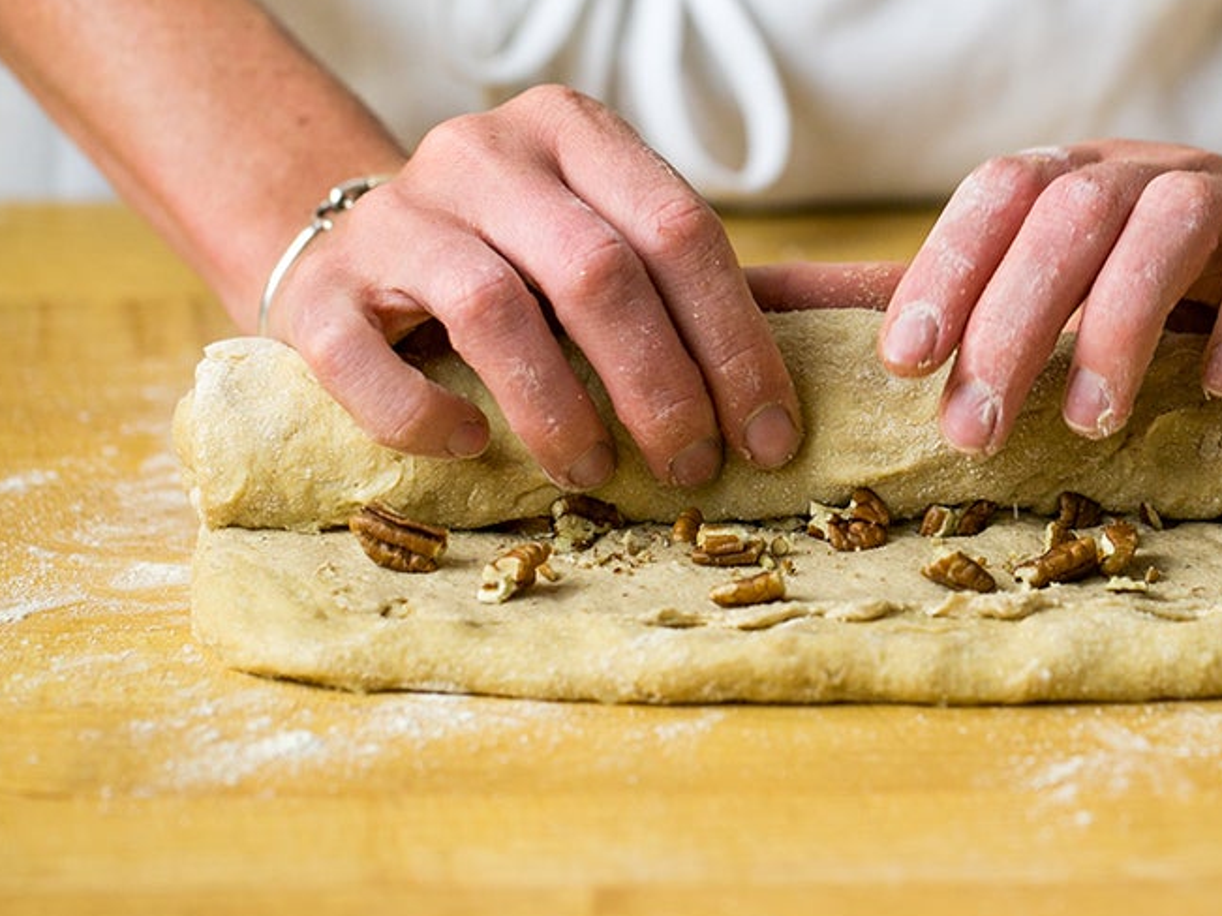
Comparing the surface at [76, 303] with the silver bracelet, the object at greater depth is the surface at [76, 303].
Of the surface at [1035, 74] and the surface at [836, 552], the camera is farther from the surface at [1035, 74].
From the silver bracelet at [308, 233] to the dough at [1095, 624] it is 240 mm.
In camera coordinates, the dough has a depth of 836 mm.
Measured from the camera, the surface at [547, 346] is 868 mm away.
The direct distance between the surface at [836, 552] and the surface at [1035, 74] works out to 308 mm.
